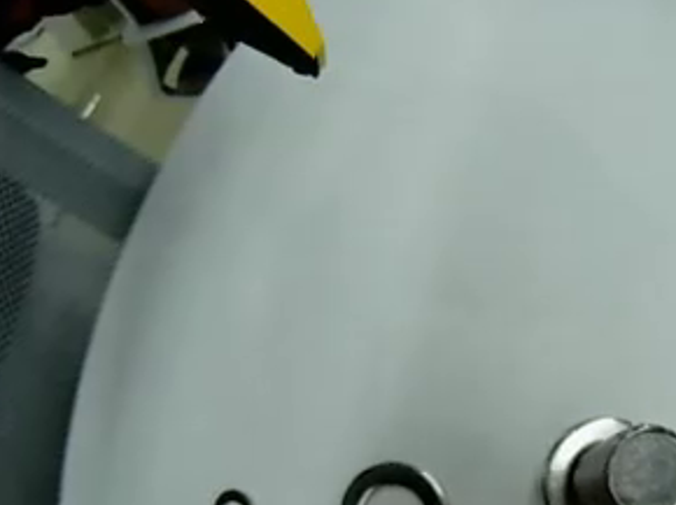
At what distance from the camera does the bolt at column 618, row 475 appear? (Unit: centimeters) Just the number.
6.4
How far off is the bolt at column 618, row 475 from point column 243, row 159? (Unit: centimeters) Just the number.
20.3
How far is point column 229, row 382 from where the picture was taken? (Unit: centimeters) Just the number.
17.6
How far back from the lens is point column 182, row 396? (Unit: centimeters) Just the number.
18.2
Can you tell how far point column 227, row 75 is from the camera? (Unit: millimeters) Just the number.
271
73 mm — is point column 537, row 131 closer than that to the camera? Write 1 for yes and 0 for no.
0
